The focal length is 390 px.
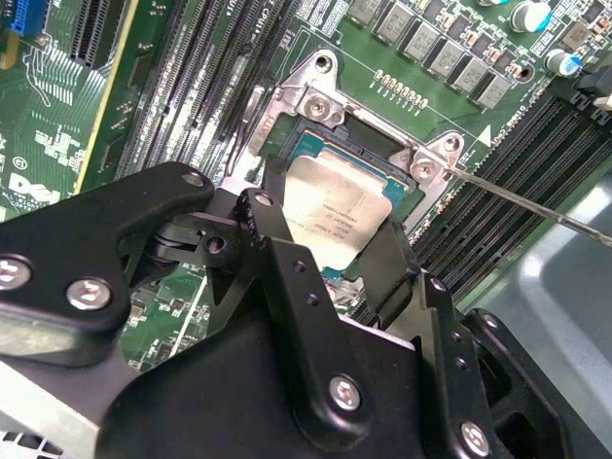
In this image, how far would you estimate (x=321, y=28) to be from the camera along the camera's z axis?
0.12m

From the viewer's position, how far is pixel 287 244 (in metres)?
0.09

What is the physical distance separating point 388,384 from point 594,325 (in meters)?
0.11

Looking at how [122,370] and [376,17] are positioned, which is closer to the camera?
[122,370]

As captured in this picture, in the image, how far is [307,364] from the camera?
6.3cm

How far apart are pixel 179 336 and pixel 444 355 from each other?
0.15 meters

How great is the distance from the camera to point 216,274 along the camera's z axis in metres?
0.11

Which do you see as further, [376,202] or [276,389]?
[376,202]

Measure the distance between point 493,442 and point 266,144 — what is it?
0.11 metres

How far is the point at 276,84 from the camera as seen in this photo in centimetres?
13.3

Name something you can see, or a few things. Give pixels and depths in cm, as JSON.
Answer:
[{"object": "cpu", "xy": [334, 216], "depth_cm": 15.0}, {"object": "thin lever rod", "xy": [520, 203], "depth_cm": 11.4}]

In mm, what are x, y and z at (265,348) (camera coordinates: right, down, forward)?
(-8, 22, 71)

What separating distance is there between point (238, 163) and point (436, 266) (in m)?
0.10

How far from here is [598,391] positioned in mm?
127

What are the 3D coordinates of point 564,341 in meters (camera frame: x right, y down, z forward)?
(0.098, 0.043, 0.145)

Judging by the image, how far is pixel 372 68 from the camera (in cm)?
13.2

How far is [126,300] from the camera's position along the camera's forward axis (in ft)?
0.21

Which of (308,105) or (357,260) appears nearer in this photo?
(308,105)
